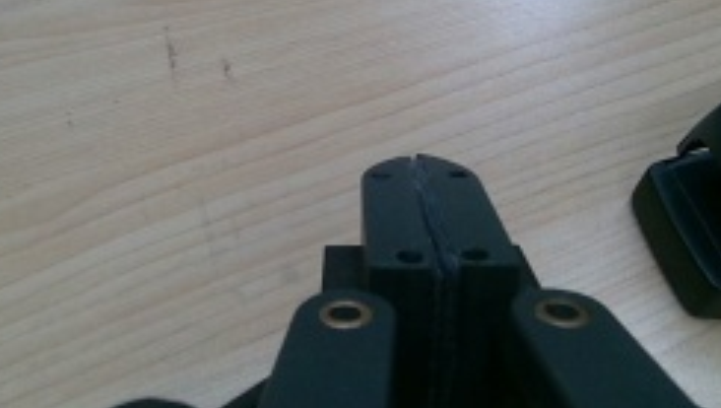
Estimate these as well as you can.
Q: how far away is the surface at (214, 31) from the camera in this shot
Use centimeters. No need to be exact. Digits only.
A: 27
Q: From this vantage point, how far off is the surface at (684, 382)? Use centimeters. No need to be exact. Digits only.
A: 17
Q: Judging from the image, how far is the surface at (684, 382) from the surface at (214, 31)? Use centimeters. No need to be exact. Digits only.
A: 22
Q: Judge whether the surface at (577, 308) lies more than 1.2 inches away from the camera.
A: Yes.
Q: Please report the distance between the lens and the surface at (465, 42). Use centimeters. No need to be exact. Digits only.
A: 26
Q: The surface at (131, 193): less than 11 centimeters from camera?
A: No.
